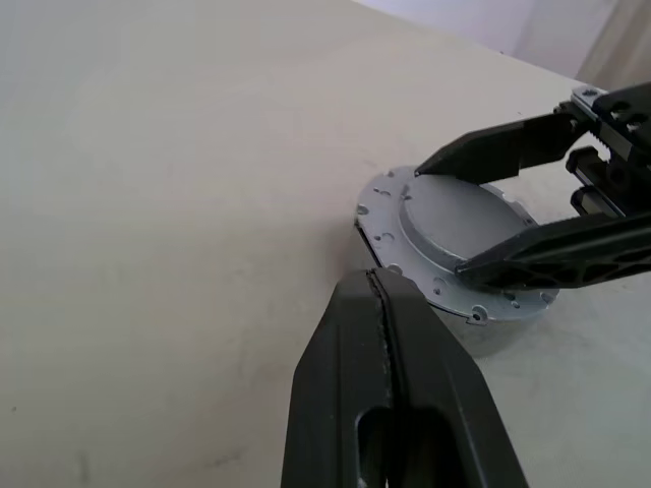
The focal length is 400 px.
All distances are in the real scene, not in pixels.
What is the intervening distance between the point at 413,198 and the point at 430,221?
0.048ft

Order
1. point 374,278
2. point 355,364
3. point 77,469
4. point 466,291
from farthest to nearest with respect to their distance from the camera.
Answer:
point 466,291, point 77,469, point 374,278, point 355,364

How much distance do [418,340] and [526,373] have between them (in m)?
0.135

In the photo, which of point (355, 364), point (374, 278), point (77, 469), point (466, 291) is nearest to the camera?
point (355, 364)

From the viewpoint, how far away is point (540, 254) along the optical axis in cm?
13.1

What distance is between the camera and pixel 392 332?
0.067 m

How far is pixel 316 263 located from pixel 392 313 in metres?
0.124

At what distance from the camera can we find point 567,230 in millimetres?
131

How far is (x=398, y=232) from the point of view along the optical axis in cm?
16.9

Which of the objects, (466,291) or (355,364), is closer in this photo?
(355,364)

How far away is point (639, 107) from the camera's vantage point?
0.143m

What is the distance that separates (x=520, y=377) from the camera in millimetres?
170

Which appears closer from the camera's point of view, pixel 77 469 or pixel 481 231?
pixel 77 469

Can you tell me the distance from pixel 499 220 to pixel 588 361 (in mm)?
80

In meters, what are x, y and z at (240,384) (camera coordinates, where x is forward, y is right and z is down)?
(0.140, -0.030, 0.049)

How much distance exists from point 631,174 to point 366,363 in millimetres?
143

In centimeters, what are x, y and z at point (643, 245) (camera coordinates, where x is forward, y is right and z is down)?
(12.7, 10.2, 0.0)

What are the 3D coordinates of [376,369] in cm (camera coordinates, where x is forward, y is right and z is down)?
(6.0, 0.8, 1.9)

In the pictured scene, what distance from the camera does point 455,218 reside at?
0.565 feet

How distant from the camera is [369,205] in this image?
0.583 feet

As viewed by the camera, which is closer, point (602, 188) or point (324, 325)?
point (324, 325)

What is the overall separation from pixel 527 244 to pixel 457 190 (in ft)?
0.197

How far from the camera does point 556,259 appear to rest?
0.130 m
